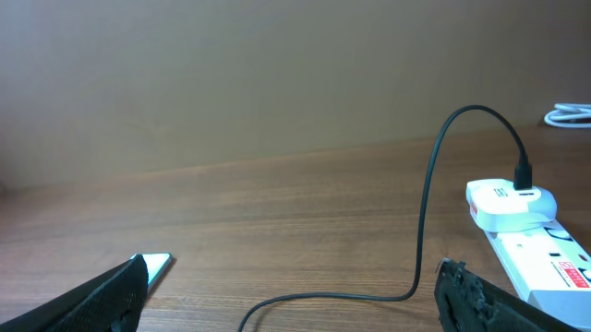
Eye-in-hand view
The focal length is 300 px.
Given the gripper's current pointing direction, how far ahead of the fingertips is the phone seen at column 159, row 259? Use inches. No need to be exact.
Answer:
The phone seen at column 159, row 259 is 9 inches ahead.
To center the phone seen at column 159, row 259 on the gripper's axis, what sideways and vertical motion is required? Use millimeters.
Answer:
Shift 180 millimeters to the left and 210 millimeters down.
